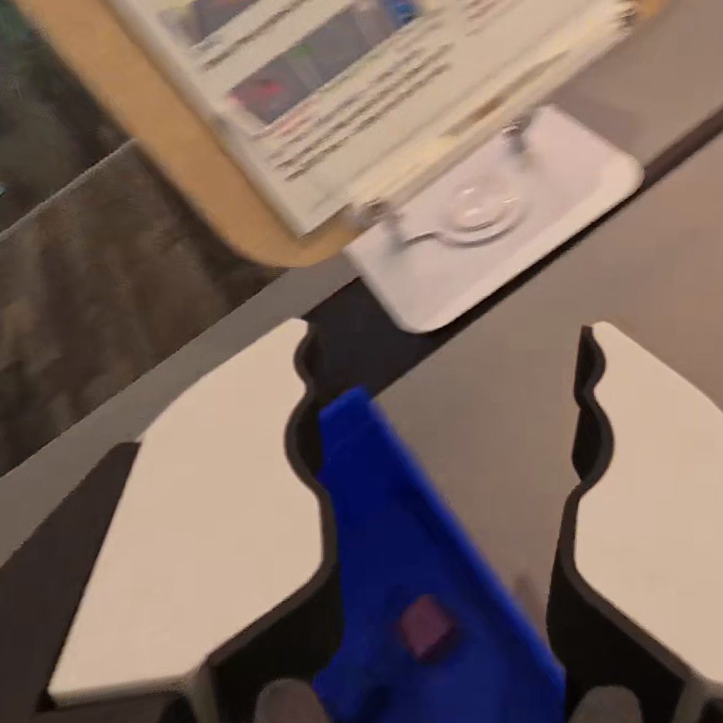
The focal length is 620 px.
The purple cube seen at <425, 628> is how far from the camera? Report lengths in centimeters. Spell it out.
Thirty-three centimetres.
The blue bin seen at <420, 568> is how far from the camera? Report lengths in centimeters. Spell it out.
Thirty-eight centimetres.
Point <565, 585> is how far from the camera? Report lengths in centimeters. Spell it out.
Seven centimetres.
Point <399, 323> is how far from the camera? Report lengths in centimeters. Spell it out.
Forty-nine centimetres.
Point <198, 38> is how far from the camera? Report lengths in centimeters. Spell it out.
Thirty-two centimetres.
